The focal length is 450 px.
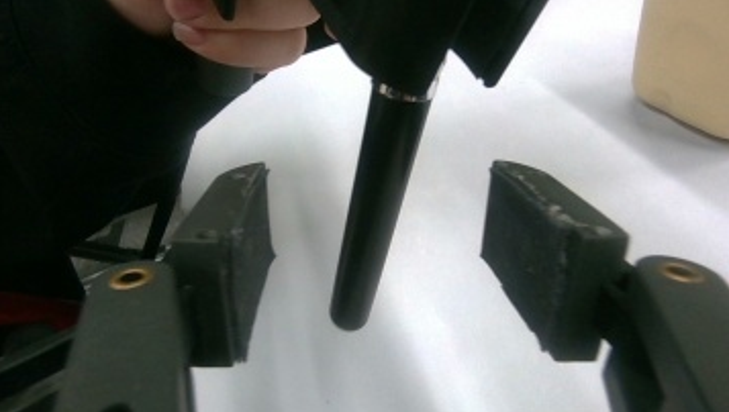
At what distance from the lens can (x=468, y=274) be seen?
21.7 centimetres

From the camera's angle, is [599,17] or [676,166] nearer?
[676,166]

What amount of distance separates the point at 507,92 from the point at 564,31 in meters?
0.096

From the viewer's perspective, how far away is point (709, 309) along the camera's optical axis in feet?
0.213

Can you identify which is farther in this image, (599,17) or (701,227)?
(599,17)

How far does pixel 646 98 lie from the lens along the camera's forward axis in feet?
0.878

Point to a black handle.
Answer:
(378, 198)

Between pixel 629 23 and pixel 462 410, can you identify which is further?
pixel 629 23

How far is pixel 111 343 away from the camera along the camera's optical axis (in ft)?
0.190

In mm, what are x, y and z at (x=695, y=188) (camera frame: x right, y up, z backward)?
(162, 8, -223)

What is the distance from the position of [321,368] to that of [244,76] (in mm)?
130

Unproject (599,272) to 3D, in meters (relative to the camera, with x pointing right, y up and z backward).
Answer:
(0.041, -0.012, -0.079)

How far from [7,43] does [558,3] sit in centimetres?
41.5

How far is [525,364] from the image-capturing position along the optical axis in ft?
0.586

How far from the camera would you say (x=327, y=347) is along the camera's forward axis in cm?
20.5

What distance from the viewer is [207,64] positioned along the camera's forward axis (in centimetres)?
16.8

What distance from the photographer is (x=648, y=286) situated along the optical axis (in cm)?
7.0

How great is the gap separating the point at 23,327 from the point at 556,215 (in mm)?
325
